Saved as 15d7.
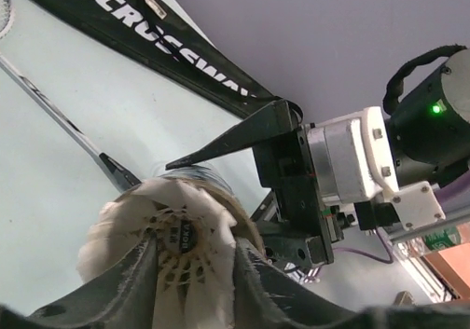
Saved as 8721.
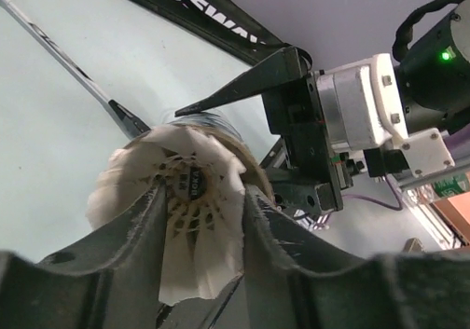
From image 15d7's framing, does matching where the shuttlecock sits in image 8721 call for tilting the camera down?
Yes
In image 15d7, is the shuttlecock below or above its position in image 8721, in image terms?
Below
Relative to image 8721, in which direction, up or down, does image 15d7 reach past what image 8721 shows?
Up
